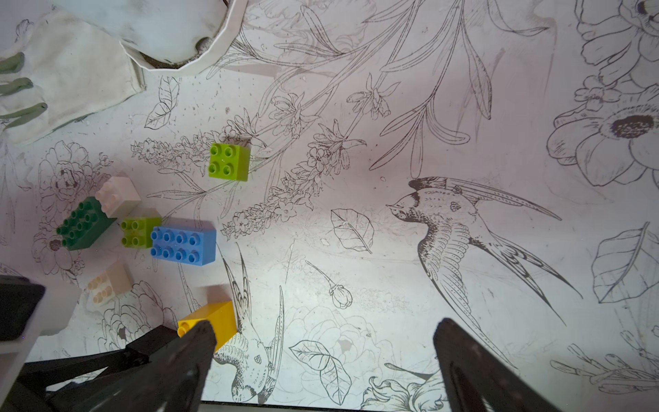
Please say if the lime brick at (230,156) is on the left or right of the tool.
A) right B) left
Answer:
B
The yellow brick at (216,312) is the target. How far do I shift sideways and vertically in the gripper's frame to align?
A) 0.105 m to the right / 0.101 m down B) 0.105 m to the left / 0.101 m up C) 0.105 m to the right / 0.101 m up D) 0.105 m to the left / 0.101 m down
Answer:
D
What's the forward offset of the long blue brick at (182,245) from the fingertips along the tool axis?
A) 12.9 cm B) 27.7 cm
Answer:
A
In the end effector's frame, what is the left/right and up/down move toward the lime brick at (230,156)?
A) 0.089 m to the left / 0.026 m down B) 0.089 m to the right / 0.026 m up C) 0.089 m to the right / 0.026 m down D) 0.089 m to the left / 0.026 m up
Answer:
D
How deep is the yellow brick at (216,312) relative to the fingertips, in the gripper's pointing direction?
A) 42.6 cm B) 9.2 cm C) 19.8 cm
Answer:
B
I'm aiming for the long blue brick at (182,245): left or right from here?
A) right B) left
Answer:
B
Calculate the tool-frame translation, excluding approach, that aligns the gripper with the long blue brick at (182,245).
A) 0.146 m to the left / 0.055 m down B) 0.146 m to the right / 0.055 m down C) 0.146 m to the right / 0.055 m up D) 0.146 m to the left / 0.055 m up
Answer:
A
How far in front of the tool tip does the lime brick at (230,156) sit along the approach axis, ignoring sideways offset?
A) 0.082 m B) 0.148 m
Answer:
B
